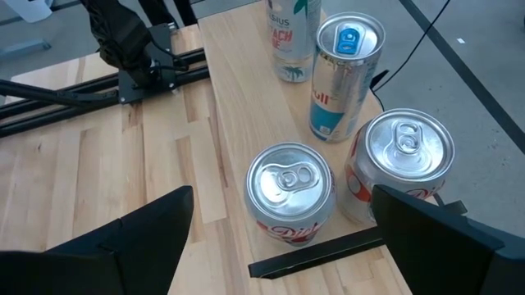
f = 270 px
Using the camera on my hand, how far up or down is the can @ <350, 32> from where I point?
[A] down: 7 cm
[B] up: 7 cm
B
How far must you still advance to be level with the white canned beverage @ <290, 184>?
[A] 6 cm
[B] 3 cm
[C] 8 cm
[D] 4 cm
A
Sideways move to line up with the white canned beverage @ <290, 184>, please. Roughly is fine.
Right: 1 cm.
Sideways distance, fingertips to the can @ <350, 32>?
[A] left: 6 cm
[B] right: 6 cm
B
How far does the hand have to reach forward to get level with the can @ <350, 32>?
[A] 13 cm
[B] 9 cm
[C] 7 cm
[D] 5 cm
A
